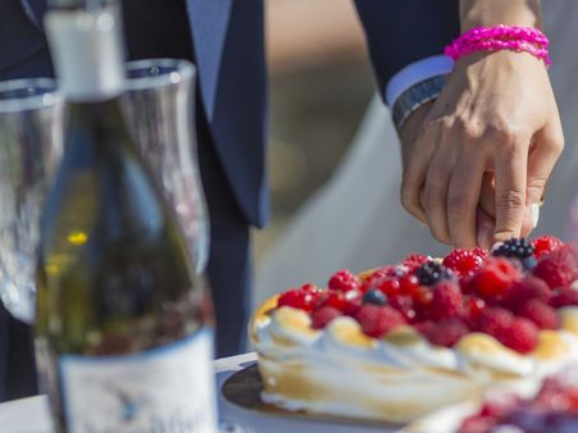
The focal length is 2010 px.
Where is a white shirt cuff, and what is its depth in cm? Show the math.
Location: (415, 76)
Opposite edges: (385, 94), (447, 57)
Size in the image = √((447 − 385)² + (94 − 57)²) = 72 px
Physical size ≈ 5.4 cm
Distance = focal length × physical size / size in the image = 2010 × 5.4 / 72 = 150.8 cm
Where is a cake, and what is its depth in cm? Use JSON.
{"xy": [429, 332], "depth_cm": 108.2}
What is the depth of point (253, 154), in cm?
161.9
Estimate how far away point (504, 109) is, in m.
1.33
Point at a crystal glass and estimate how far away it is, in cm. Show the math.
Location: (169, 141)
Opposite edges: (149, 59), (203, 269)
Size in the image = √((203 − 149)² + (269 − 59)²) = 217 px
Physical size ≈ 11.4 cm
Distance = focal length × physical size / size in the image = 2010 × 11.4 / 217 = 105.6 cm
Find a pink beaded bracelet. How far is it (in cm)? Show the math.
Location: (500, 41)
Opposite edges: (445, 48), (549, 41)
Size in the image = √((549 − 445)² + (48 − 41)²) = 104 px
Physical size ≈ 7.2 cm
Distance = focal length × physical size / size in the image = 2010 × 7.2 / 104 = 139.2 cm
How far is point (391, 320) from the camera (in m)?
1.10
